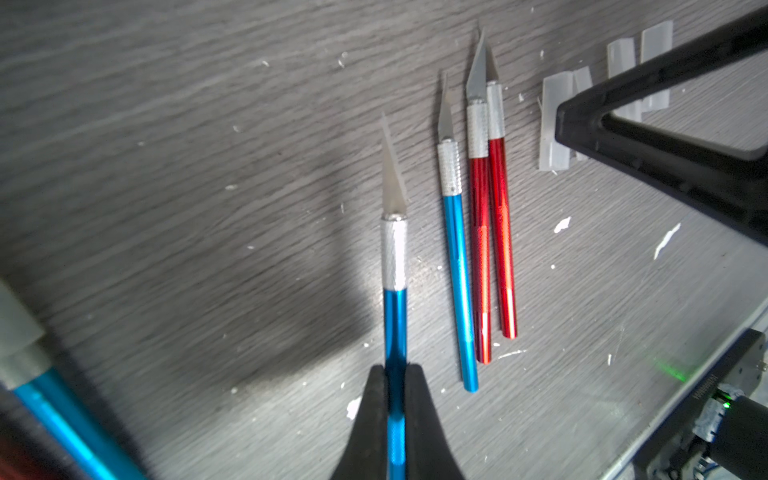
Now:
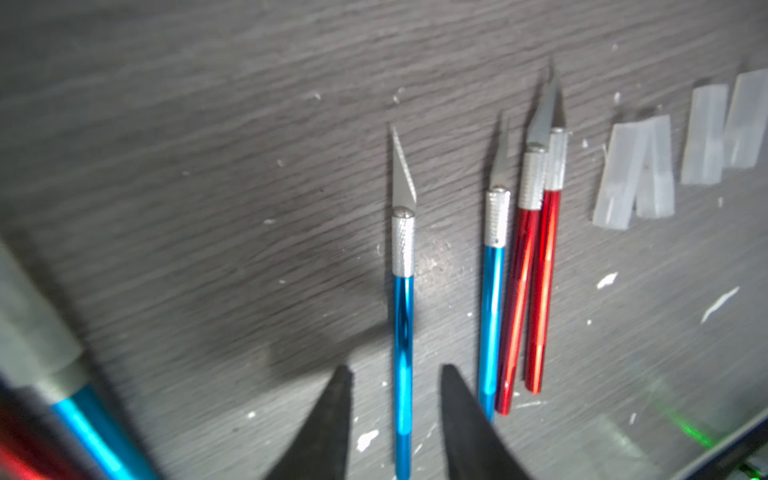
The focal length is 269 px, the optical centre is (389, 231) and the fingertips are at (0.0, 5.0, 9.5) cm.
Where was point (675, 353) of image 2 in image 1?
[636, 291]
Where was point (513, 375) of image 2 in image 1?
[489, 325]
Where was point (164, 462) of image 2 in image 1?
[146, 453]
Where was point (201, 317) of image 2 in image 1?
[170, 290]
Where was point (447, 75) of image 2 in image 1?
[385, 39]
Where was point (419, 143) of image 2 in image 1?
[368, 103]
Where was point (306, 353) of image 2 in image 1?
[283, 319]
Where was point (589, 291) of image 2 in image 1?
[548, 236]
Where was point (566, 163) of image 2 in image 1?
[505, 114]
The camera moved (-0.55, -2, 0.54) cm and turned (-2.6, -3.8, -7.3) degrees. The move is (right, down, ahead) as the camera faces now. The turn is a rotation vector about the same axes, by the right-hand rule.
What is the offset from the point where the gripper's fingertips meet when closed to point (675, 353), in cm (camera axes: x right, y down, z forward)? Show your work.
In image 1: (636, 291)
Lens distortion: small, but non-square pixels can throw off triangulation
Estimated depth: about 17.3 cm
Right of the camera: about 18.5 cm
Down from the camera: about 7.4 cm
Offset = (right, down, depth) - fingertips = (18.5, 7.4, 17.3) - (0.0, 5.0, 9.5) = (18.5, 2.4, 7.8) cm
Would the fingertips close on that exact spot? no
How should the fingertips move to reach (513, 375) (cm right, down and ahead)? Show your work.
In image 1: (489, 325)
Lens distortion: small
Without the rotation = (489, 325) rotated by (2.6, 3.8, 7.3) degrees = (496, 327)
Parallax in y = 327 - 375 = -48 px
Pixels from centre = 327 - 231 = 96 px
Depth = (focal length * move down - pixels from centre * move ahead) / parallax = (269 * (-2) - 96 * 0.54) / (-48) = (-538 - 51.84) / (-48) = -589.84 / (-48) = 12.3 cm
Right of the camera: about 5.6 cm
Down from the camera: about 6.2 cm
Offset = (right, down, depth) - fingertips = (5.6, 6.2, 12.3) - (0.0, 5.0, 9.5) = (5.6, 1.2, 2.8) cm
Would the fingertips close on that exact spot? no
